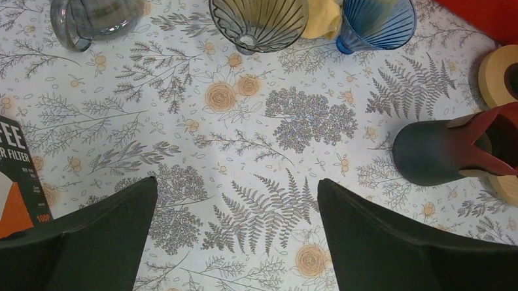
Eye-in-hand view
What's the straight-line gap from fingertip to the box seen at (6,207)? In centimetres, please. Tell me briefly.
Answer: From the fingertips, the distance to the box seen at (6,207) comes to 23.4 centimeters.
